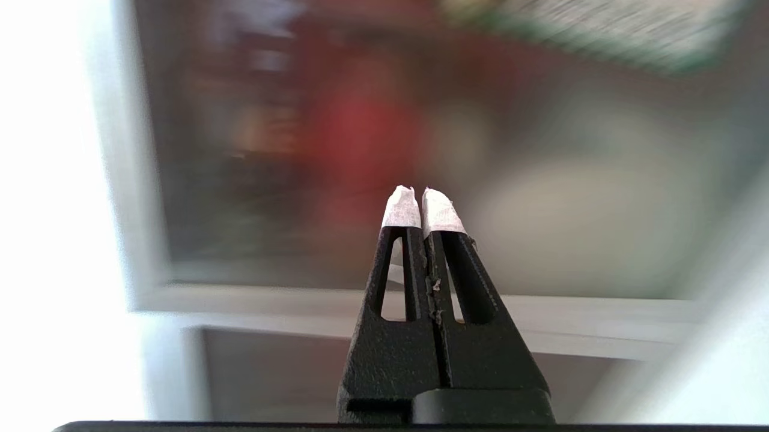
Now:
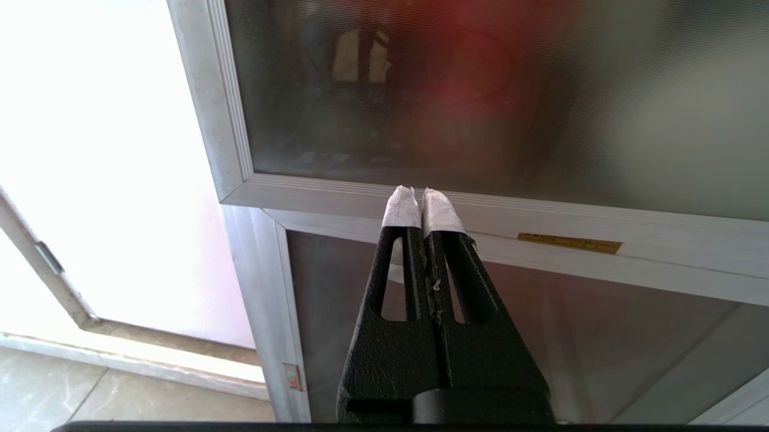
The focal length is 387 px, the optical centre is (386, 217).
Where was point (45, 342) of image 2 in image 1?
out of view
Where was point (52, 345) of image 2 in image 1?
out of view
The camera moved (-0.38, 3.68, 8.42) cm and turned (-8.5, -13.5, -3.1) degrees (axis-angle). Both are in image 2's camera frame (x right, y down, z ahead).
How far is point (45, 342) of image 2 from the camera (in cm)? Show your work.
In image 1: out of view, so can't triangulate
Depth ≈ 114.8 cm
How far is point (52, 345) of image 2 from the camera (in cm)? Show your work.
In image 1: out of view, so can't triangulate
Depth ≈ 114.3 cm
